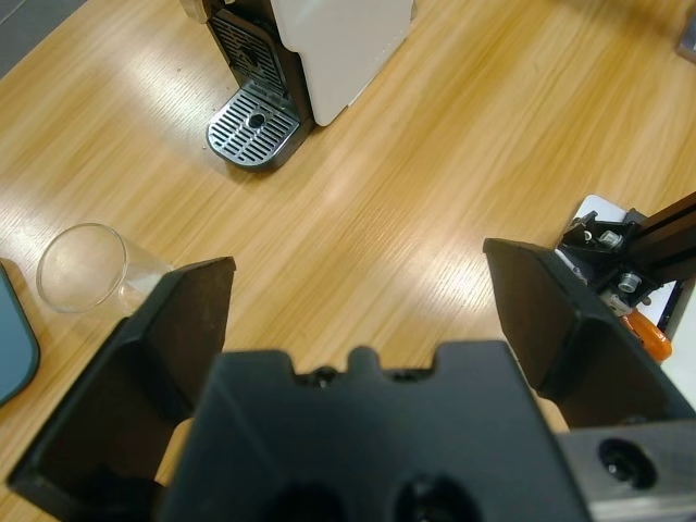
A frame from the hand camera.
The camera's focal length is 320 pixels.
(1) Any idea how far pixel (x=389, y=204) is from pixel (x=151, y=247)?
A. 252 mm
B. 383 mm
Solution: A
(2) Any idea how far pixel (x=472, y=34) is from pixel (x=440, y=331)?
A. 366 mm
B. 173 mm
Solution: A
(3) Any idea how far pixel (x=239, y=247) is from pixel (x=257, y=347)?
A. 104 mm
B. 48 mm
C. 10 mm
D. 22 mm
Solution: A
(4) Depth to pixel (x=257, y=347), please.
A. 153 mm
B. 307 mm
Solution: B
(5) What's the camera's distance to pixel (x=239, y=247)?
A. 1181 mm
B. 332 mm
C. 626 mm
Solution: B
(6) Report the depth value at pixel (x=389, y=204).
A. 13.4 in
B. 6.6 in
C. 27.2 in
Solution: A
